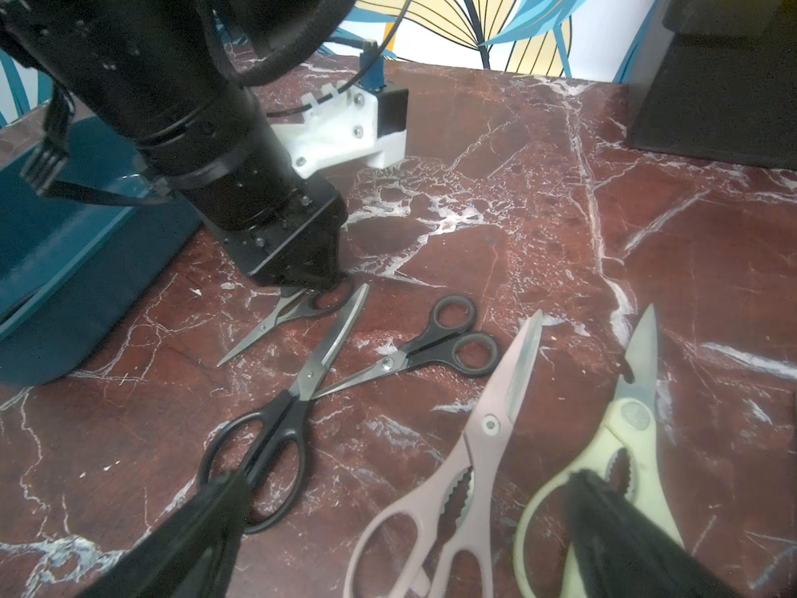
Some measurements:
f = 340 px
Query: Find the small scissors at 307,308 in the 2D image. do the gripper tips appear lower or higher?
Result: lower
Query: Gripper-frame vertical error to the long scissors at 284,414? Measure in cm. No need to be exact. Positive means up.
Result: -8
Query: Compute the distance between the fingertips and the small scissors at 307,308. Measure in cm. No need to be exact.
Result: 20
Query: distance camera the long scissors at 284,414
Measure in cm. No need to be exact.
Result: 22
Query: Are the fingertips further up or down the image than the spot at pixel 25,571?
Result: up
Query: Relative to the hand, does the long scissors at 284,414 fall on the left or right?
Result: left
